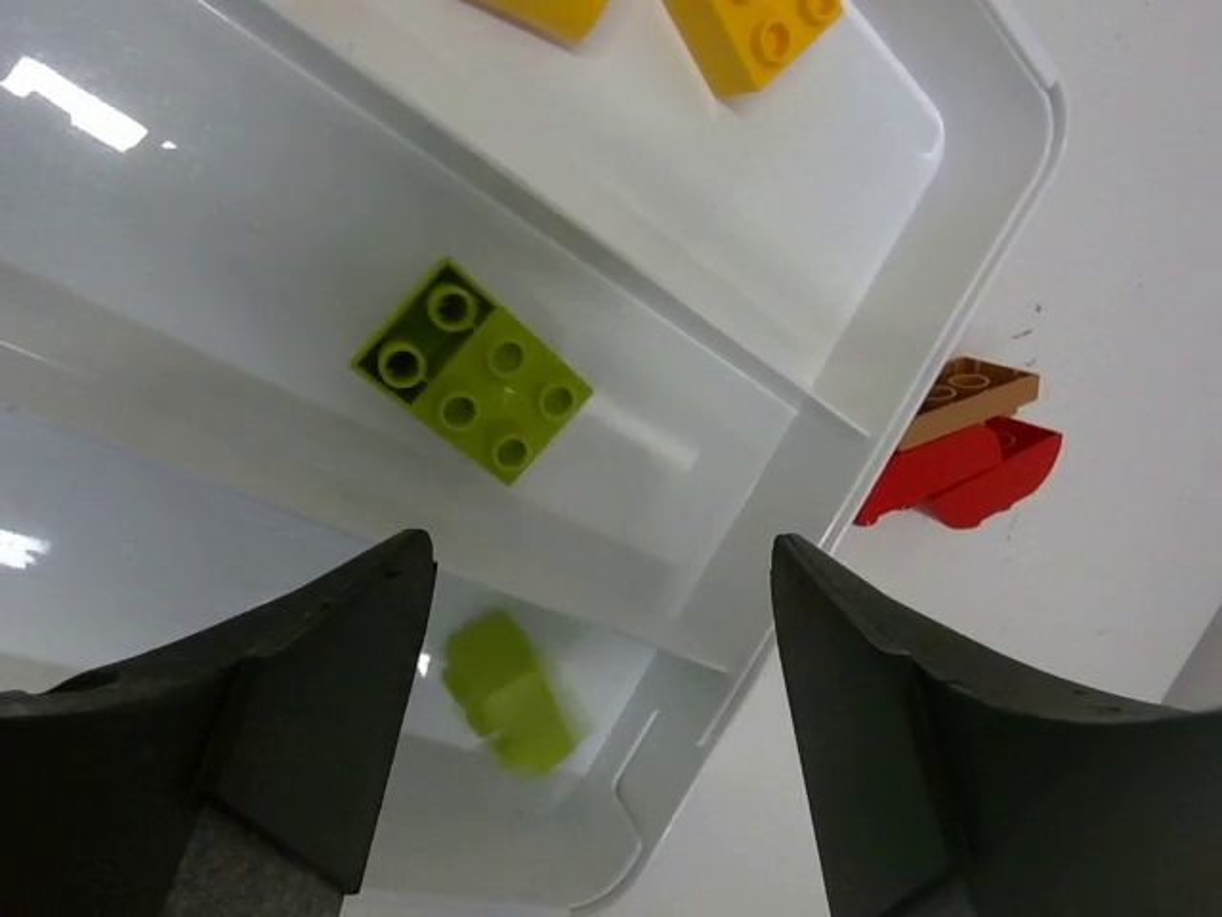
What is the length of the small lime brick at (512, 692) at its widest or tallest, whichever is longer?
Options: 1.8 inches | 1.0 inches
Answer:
1.8 inches
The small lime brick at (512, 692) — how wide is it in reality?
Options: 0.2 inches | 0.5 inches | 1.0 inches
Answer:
1.0 inches
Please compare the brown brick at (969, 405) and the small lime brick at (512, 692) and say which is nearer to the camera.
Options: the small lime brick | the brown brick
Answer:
the small lime brick
